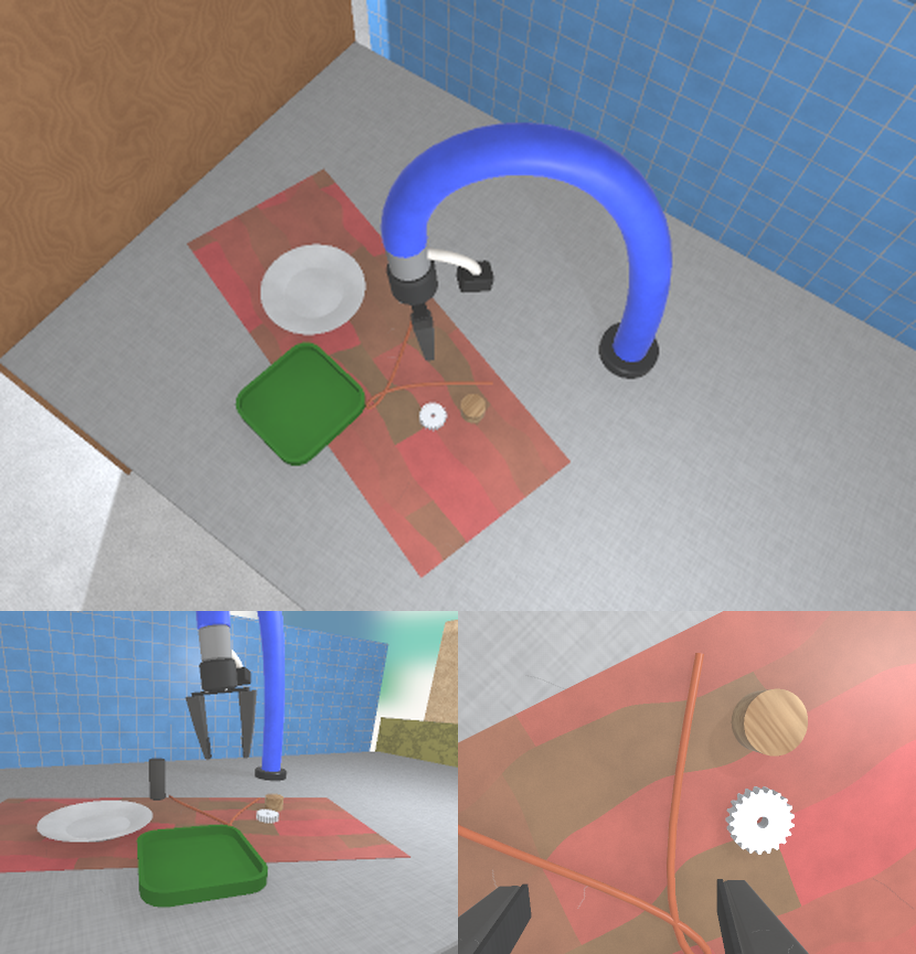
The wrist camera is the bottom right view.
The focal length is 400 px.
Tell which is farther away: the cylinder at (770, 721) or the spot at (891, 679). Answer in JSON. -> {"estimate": "spot at (891, 679)"}
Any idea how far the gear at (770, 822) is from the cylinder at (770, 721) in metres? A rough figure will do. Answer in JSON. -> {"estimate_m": 0.06}
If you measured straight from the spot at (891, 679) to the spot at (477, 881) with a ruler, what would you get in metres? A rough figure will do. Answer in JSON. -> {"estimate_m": 0.28}
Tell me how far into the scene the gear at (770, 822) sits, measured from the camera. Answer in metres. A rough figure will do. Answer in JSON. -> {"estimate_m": 0.24}
